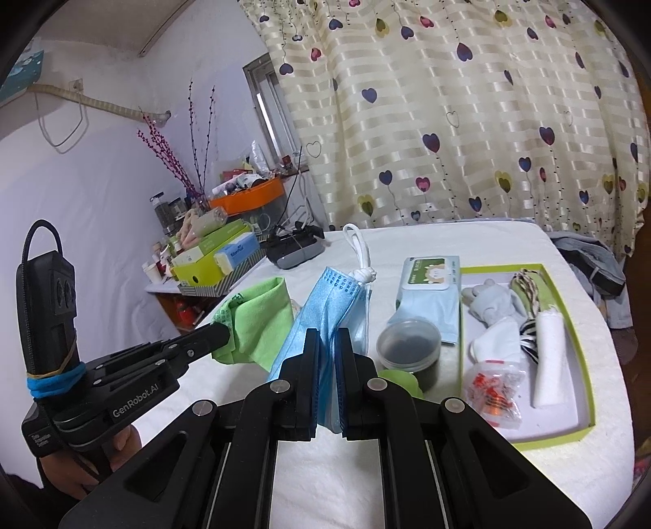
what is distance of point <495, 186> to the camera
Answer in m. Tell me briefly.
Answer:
The estimated depth of point <495, 186> from the camera is 0.620 metres.
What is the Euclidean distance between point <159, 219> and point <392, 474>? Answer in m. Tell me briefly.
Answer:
The segment joining point <159, 219> and point <392, 474> has a length of 1.339 metres.
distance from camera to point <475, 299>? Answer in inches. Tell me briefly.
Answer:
The range from the camera to point <475, 299> is 11.0 inches.
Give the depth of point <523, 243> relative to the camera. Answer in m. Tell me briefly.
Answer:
From the viewpoint of this photo, point <523, 243> is 0.396 metres away.
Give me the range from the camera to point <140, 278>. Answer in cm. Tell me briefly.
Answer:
The distance from the camera to point <140, 278> is 97.6 centimetres.
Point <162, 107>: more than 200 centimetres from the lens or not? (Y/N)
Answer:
N.
